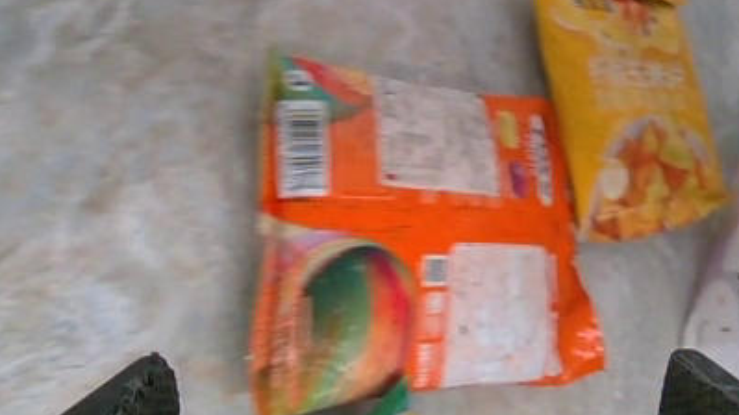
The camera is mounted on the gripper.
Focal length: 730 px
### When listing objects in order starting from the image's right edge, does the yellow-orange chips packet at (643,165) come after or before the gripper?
before

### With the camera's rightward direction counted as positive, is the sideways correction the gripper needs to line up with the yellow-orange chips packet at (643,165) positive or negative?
positive

